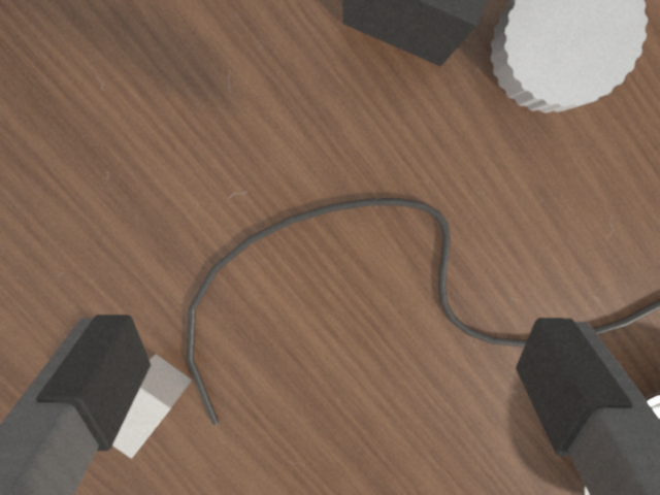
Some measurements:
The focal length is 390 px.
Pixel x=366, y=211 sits 3.7 inches from the gripper's fingertips.
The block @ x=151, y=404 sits 4.9 inches from the gripper's fingertips.
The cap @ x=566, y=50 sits 6.1 inches from the gripper's fingertips.
